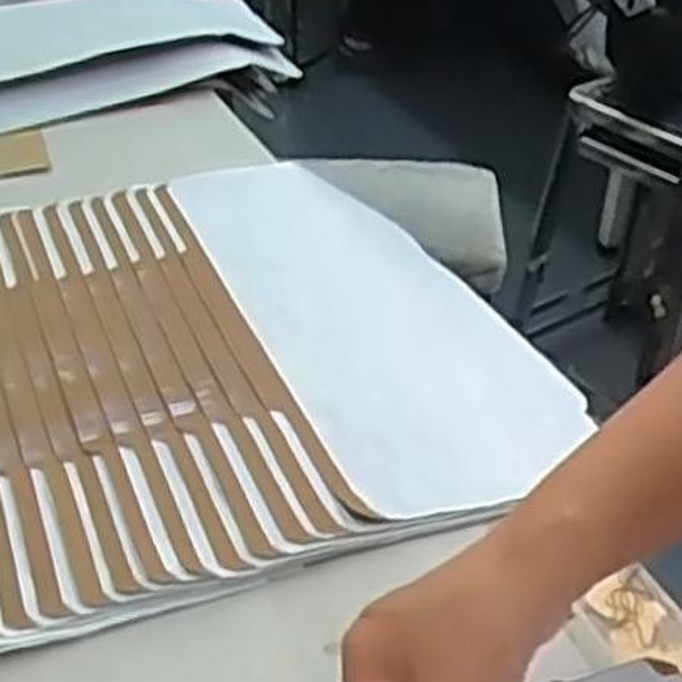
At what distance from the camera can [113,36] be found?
102.8 cm

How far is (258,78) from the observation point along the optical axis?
3.497ft

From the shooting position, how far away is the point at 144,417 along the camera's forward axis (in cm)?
62.6

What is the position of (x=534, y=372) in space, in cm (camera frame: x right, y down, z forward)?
(12.0, 2.0, 69.0)

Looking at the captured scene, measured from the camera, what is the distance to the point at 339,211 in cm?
83.0

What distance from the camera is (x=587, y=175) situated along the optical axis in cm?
188.0

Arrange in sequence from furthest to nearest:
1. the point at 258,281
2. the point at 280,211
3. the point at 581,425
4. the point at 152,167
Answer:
the point at 152,167 → the point at 280,211 → the point at 258,281 → the point at 581,425

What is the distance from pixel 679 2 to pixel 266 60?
2.230ft

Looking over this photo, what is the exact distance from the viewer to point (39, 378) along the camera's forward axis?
0.66 metres

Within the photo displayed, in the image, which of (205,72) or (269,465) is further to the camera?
(205,72)

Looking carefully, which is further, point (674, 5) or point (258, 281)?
point (674, 5)

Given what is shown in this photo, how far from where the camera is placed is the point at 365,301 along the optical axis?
0.73 metres

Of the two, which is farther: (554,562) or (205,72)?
(205,72)

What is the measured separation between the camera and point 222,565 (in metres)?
0.53

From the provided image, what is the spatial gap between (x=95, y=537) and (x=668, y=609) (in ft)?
0.93

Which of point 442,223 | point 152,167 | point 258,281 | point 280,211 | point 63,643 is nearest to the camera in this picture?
point 63,643

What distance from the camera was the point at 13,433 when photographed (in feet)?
2.00

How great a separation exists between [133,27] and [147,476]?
1.920ft

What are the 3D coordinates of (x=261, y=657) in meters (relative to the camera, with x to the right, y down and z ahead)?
(-0.039, 0.154, 0.527)

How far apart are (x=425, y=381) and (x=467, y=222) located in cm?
52.4

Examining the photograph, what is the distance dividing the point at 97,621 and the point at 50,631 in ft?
0.07

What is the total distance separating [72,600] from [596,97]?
3.956 feet

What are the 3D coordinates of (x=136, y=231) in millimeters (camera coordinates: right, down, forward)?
(-149, -80, 796)
